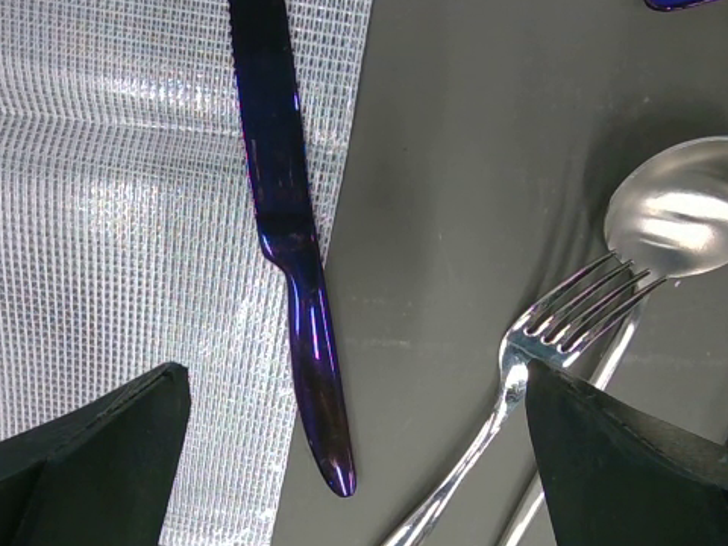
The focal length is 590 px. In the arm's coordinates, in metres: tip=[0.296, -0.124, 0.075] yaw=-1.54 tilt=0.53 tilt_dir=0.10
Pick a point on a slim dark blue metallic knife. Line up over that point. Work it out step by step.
Slim dark blue metallic knife: pixel (257, 2)
Spot straight below the gripper: (362, 297)
Error right in the image ~ -0.030 m
Error up in the image ~ 0.093 m
Image right, in the arm's axes = (cos(yaw), sin(yaw)) = (cos(-1.54), sin(-1.54)) = (0.031, -1.000)
Image up, in the arm's axes = (-sin(yaw), cos(yaw)) = (1.000, 0.031)
Move = error right * image right + error up * image up = -0.030 * (0.031, -1.000) + 0.093 * (1.000, 0.031) = (0.092, 0.033) m
New position = tip + move = (0.296, -0.124) + (0.092, 0.033) = (0.388, -0.091) m
Distance to move = sqrt(0.092**2 + 0.033**2) = 0.098 m
Lined up before moving (within 0.02 m)? 0.098 >= 0.02, so no
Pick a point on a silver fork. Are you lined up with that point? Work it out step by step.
Silver fork: pixel (577, 313)
Spot straight below the gripper: (362, 297)
Error right in the image ~ 0.073 m
Error up in the image ~ -0.004 m
Image right, in the arm's axes = (cos(yaw), sin(yaw)) = (cos(-1.54), sin(-1.54)) = (0.031, -1.000)
Image up, in the arm's axes = (-sin(yaw), cos(yaw)) = (1.000, 0.031)
Move = error right * image right + error up * image up = 0.073 * (0.031, -1.000) + (-0.004) * (1.000, 0.031) = (-0.002, -0.073) m
New position = tip + move = (0.296, -0.124) + (-0.002, -0.073) = (0.294, -0.197) m
Distance to move = sqrt((-0.002)**2 + (-0.073)**2) = 0.073 m
Lined up (within 0.02 m)? 0.073 >= 0.02, so no
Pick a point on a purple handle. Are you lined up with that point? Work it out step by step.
Purple handle: pixel (290, 246)
Spot straight below the gripper: (362, 297)
Error right in the image ~ -0.024 m
Error up in the image ~ 0.020 m
Image right, in the arm's axes = (cos(yaw), sin(yaw)) = (cos(-1.54), sin(-1.54)) = (0.031, -1.000)
Image up, in the arm's axes = (-sin(yaw), cos(yaw)) = (1.000, 0.031)
Move = error right * image right + error up * image up = -0.024 * (0.031, -1.000) + 0.020 * (1.000, 0.031) = (0.019, 0.025) m
New position = tip + move = (0.296, -0.124) + (0.019, 0.025) = (0.315, -0.099) m
Distance to move = sqrt(0.019**2 + 0.025**2) = 0.031 m
Lined up (within 0.02 m)? 0.031 >= 0.02, so no
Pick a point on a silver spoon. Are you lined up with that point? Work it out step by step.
Silver spoon: pixel (698, 207)
Spot straight below the gripper: (362, 297)
Error right in the image ~ 0.097 m
Error up in the image ~ 0.036 m
Image right, in the arm's axes = (cos(yaw), sin(yaw)) = (cos(-1.54), sin(-1.54)) = (0.031, -1.000)
Image up, in the arm's axes = (-sin(yaw), cos(yaw)) = (1.000, 0.031)
Move = error right * image right + error up * image up = 0.097 * (0.031, -1.000) + 0.036 * (1.000, 0.031) = (0.039, -0.096) m
New position = tip + move = (0.296, -0.124) + (0.039, -0.096) = (0.335, -0.220) m
Distance to move = sqrt(0.039**2 + (-0.096)**2) = 0.104 m
Lined up (within 0.02 m)? 0.104 >= 0.02, so no
